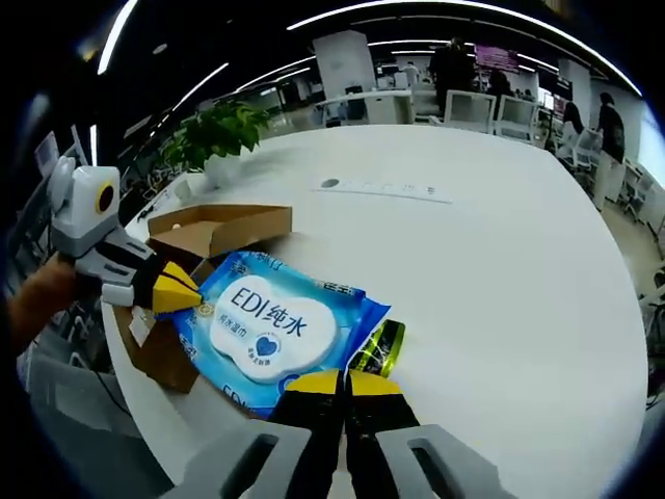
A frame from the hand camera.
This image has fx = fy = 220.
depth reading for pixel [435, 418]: 14.3 cm
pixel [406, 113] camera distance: 252.4 cm
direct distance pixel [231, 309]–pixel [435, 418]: 19.5 cm
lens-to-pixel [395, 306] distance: 23.0 cm
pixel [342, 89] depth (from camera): 395.7 cm
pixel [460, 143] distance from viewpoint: 53.2 cm
